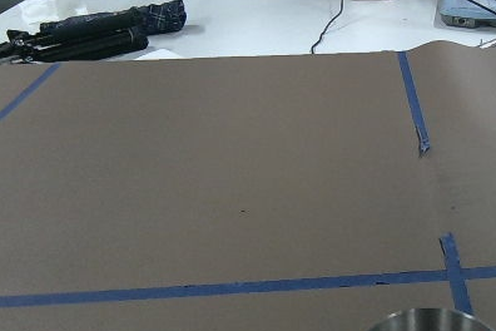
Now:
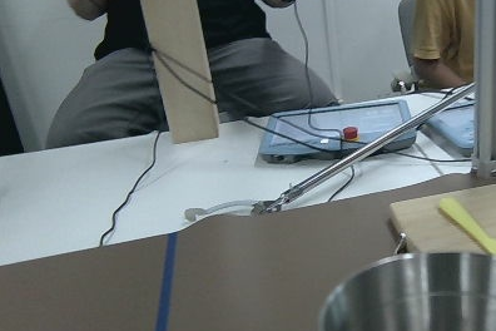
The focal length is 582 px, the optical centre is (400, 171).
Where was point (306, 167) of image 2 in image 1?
[485, 33]
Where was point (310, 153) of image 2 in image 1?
[491, 19]
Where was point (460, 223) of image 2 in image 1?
out of view
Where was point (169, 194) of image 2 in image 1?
[358, 40]
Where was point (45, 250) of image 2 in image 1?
hidden
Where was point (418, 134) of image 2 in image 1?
out of view
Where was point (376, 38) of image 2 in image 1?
out of view
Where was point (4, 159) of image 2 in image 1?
out of view
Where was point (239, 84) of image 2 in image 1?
out of view
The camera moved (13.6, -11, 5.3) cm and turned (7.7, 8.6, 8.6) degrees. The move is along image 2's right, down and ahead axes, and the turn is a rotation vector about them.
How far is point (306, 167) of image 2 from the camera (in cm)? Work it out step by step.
Match in image 1: (485, 33)
Lens distortion: small
Without the rotation = (485, 33) rotated by (-7.7, -8.6, -8.6) degrees = (381, 110)
Shift in x = 381 - 306 = 75 px
Pixels from centre = 381 - 400 = -19 px
Depth = (focal length * move right - pixels from centre * move ahead) / shift = (582 * 13.6 - (-19) * 5.3) / 75 = (7915.2 - (-100.7)) / 75 = 8015.9 / 75 = 106.9 cm
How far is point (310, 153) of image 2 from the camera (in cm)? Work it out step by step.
Match in image 1: (491, 19)
Lens distortion: small
Without the rotation = (491, 19) rotated by (-7.7, -8.6, -8.6) degrees = (385, 96)
Shift in x = 385 - 310 = 75 px
Pixels from centre = 385 - 400 = -15 px
Depth = (focal length * move right - pixels from centre * move ahead) / shift = (582 * 13.6 - (-15) * 5.3) / 75 = (7915.2 - (-79.5)) / 75 = 7994.7 / 75 = 106.6 cm
